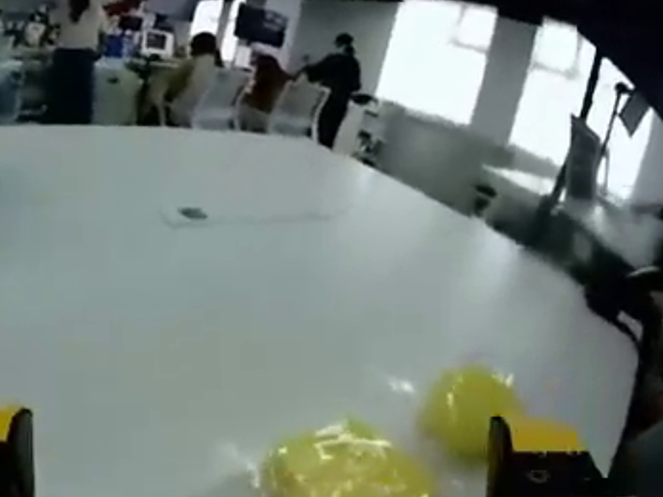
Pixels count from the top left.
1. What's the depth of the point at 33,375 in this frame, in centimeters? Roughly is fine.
21
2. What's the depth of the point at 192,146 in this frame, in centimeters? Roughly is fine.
86
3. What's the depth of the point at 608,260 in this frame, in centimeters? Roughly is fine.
78
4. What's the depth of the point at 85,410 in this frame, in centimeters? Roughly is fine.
21
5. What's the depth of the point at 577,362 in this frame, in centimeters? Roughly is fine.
46
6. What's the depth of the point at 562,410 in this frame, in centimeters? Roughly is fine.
36
